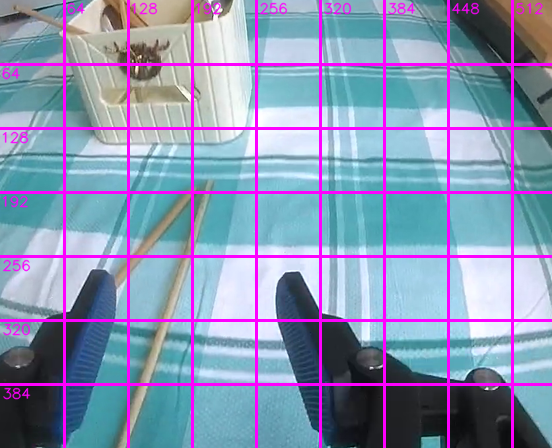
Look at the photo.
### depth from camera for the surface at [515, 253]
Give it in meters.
0.285m

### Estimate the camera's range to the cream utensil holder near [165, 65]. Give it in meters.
0.309m

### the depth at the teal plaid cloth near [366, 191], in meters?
0.333m

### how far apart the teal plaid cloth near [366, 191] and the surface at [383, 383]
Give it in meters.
0.267m

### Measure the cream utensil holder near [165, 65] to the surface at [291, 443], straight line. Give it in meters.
0.295m

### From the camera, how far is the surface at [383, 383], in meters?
0.078m

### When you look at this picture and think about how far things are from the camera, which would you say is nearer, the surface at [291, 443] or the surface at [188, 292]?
The surface at [291, 443]

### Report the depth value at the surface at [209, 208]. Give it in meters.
0.324m

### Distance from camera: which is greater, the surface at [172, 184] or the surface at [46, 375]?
The surface at [172, 184]

